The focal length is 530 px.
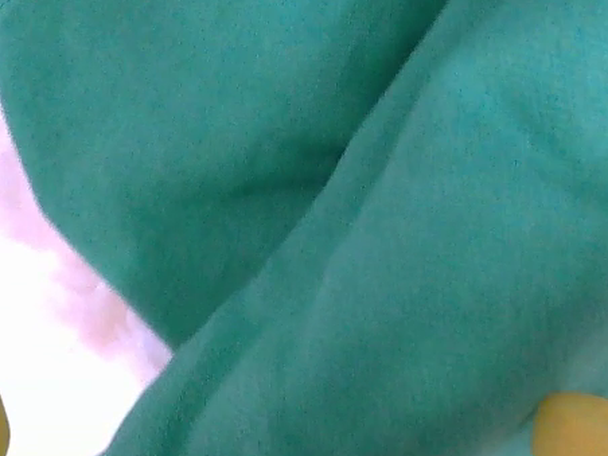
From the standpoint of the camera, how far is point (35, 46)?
156 mm

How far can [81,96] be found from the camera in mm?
155

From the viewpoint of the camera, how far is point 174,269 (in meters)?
0.16

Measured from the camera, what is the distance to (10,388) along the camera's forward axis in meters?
0.23

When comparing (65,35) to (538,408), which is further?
(65,35)

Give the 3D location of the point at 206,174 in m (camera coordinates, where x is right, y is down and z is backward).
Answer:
(-0.028, -0.015, -0.148)

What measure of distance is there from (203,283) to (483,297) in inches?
3.40

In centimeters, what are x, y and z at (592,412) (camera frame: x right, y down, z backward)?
(4.4, 2.8, -8.5)

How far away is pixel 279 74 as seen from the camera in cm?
14.1

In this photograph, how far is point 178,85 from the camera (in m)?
0.15

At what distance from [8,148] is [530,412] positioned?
0.21m

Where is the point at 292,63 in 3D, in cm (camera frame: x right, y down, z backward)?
(-0.3, -4.4, -14.1)

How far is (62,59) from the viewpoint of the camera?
156 millimetres

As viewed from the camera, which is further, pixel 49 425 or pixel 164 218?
pixel 49 425

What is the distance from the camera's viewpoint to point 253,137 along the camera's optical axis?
0.14 meters

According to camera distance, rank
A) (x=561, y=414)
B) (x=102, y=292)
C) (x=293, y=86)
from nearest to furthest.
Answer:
(x=561, y=414) < (x=293, y=86) < (x=102, y=292)

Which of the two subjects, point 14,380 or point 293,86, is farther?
point 14,380

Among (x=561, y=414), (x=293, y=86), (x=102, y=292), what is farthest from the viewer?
(x=102, y=292)

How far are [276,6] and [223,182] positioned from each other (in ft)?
0.16

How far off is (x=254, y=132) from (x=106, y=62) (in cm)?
5.1

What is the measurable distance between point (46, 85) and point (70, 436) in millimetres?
152

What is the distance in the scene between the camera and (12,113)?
0.16 metres
